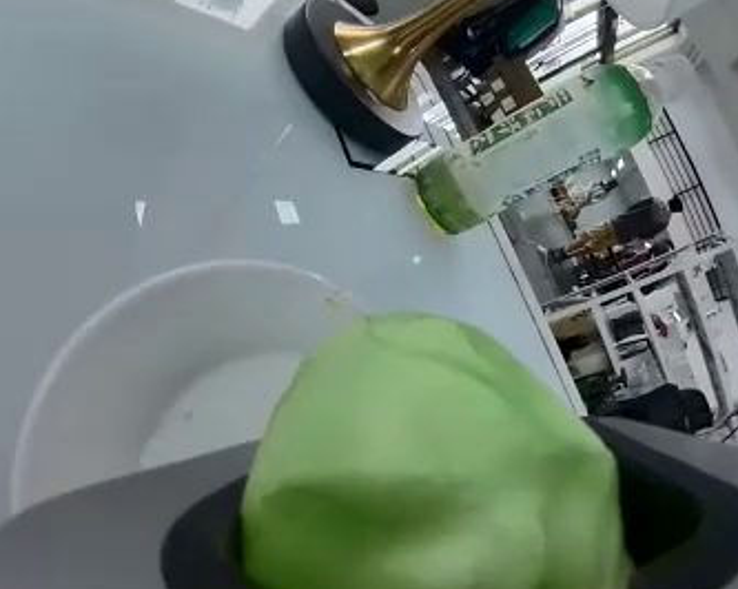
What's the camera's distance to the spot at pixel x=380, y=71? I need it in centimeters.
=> 20.6cm
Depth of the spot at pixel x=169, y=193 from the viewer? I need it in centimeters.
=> 11.6cm
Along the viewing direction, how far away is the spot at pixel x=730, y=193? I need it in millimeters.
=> 3814mm
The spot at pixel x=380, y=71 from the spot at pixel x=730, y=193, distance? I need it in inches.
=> 309.1in
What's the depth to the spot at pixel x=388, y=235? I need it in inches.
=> 8.3in
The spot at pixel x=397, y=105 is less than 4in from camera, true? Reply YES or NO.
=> NO
